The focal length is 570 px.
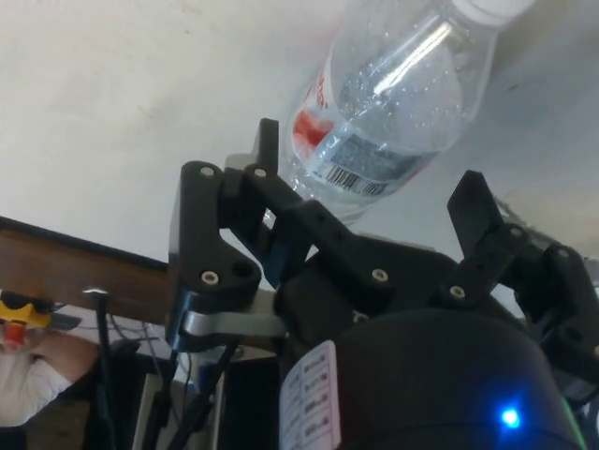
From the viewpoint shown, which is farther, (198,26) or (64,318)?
(64,318)

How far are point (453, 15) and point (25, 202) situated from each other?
1.493 ft

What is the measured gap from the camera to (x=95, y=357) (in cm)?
173.7

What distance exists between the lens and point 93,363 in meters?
1.75

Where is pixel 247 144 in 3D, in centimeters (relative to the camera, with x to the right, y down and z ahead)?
(-3.5, -6.0, 37.5)

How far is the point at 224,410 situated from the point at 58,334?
512mm

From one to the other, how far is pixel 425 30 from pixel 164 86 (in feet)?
0.58

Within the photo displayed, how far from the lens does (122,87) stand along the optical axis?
13.11 inches

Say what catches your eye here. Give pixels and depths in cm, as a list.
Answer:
- bottle (392, 103): 21.5 cm

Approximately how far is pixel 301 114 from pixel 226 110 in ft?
0.31

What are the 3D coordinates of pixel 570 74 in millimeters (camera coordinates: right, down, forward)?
(128, -76, 273)

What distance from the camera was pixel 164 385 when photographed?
112.2 cm

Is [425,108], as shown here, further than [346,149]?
No

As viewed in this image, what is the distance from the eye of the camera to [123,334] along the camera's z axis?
1.50 meters

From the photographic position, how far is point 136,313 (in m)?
1.12

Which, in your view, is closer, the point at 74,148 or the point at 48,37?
the point at 48,37

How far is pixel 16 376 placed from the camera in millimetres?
1694

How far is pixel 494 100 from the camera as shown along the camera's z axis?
0.980 feet
